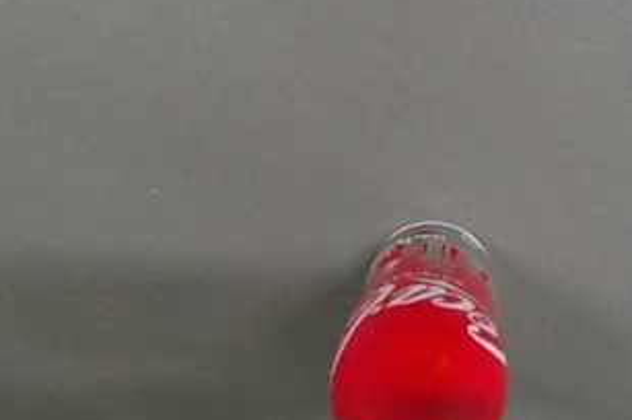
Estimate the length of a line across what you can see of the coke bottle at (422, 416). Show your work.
Physical span: about 4.4 cm
Endpoints: (334, 416), (501, 416)
Span in the image = 501 - 334 = 167 px
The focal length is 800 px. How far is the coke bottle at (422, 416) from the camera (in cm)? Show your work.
Depth = focal length * physical span / span in the image = 800 * 4.4 / 167 = 21.1 cm
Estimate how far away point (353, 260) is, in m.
0.34
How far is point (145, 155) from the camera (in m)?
0.33
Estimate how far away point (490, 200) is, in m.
0.33
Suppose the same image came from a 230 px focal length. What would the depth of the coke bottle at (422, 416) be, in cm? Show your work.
Depth = focal length * physical span / span in the image = 230 * 4.4 / 167 = 6.1 cm
